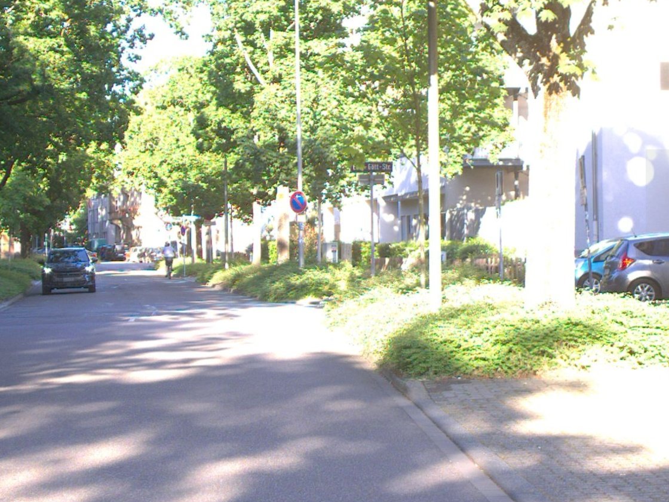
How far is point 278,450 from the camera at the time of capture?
14344 mm

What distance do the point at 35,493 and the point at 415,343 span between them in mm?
10138

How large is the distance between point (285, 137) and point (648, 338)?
50027 mm

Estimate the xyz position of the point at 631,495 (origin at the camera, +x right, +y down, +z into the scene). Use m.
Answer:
(1.69, 1.39, 11.73)

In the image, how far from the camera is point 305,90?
59.1m

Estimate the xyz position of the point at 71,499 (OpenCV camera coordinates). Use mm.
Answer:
(-1497, 1408, 11626)

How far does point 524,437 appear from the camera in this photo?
1513 cm

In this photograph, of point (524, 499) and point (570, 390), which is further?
point (570, 390)

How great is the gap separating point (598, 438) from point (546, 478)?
1.97 metres

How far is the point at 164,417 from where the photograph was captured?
16777 millimetres

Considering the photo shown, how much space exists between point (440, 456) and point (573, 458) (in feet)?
3.26

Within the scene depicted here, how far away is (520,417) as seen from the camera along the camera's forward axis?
55.0 ft

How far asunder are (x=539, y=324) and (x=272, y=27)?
4901cm

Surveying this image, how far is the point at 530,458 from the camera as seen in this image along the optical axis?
13.8 metres

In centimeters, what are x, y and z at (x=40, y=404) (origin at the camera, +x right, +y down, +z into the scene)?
(-256, 132, 1772)

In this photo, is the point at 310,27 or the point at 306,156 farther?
the point at 310,27

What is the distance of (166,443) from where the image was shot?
14.7 meters

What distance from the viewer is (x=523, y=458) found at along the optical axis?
14.0m

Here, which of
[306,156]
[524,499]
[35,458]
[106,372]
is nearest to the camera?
[524,499]

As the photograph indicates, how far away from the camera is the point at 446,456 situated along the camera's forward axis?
14.1 m

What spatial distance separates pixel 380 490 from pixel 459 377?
25.1 ft

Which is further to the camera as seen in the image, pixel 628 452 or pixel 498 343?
pixel 498 343

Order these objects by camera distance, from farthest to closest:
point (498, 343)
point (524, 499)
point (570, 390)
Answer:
1. point (498, 343)
2. point (570, 390)
3. point (524, 499)
